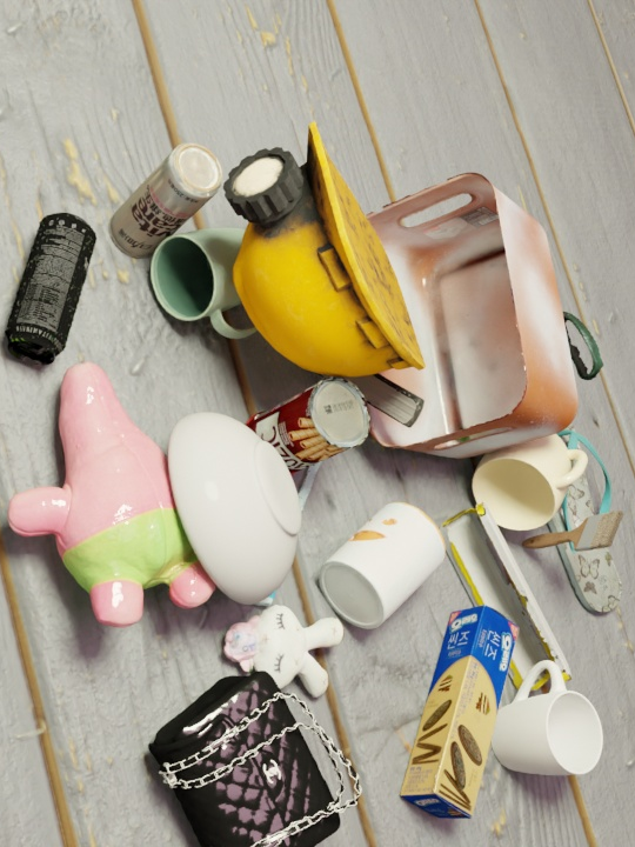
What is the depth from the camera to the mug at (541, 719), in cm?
111.6
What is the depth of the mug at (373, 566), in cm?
105.9
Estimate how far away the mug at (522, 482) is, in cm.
119.9
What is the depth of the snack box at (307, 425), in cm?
102.7
